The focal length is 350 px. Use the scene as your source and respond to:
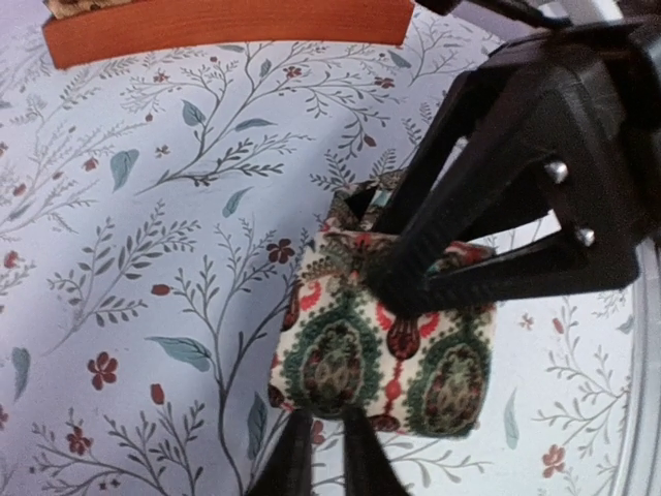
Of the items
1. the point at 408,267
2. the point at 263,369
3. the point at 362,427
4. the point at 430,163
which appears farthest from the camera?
the point at 263,369

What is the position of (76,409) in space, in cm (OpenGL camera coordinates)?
(-11.2, -7.4, -11.8)

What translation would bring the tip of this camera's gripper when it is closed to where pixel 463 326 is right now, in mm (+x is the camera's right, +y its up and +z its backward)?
(41, 26, -7)

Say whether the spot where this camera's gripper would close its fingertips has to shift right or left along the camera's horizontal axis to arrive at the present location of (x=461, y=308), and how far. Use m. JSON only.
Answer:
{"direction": "right", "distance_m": 0.041}

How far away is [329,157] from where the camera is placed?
8.42 inches

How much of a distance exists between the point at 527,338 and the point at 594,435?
7.8 centimetres

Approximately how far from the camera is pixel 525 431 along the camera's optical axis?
14.3 cm

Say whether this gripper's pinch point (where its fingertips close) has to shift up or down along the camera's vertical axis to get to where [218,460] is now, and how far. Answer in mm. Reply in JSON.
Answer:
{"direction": "down", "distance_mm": 37}

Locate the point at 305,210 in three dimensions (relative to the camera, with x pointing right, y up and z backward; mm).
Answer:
(-12, 18, -190)

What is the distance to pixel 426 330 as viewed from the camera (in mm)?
102

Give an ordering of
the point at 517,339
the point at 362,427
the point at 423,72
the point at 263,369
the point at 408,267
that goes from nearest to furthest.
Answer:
the point at 362,427, the point at 408,267, the point at 263,369, the point at 517,339, the point at 423,72

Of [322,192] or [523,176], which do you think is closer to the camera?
[523,176]

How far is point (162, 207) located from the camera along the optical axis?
0.583 ft

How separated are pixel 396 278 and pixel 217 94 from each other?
0.203 metres

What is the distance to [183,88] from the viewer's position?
0.760ft

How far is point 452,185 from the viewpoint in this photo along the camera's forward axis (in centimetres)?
8.6

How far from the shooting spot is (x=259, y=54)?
0.877 ft

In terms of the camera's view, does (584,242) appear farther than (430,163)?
No

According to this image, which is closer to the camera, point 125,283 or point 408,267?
point 408,267

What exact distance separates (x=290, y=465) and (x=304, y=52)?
302 mm

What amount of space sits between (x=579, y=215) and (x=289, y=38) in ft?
0.956

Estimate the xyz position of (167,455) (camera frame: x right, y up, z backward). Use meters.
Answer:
(-0.066, -0.088, -0.118)

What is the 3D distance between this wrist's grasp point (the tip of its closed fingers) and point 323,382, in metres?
0.012

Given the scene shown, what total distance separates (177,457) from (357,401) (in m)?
0.085

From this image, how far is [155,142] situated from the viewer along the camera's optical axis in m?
0.201

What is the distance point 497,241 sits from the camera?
0.202 metres

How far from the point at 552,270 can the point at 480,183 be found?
0.116 ft
